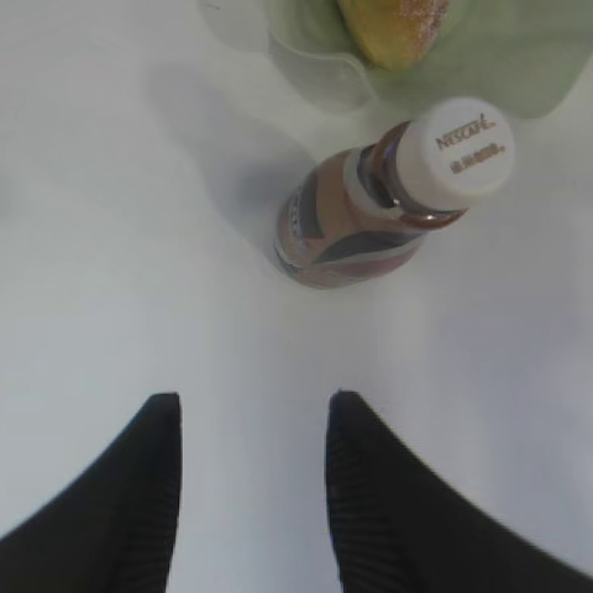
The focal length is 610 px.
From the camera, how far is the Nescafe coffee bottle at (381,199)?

21.2 centimeters

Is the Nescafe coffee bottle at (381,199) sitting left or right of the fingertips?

Right

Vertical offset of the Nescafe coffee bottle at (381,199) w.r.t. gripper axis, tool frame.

2.2 centimeters up

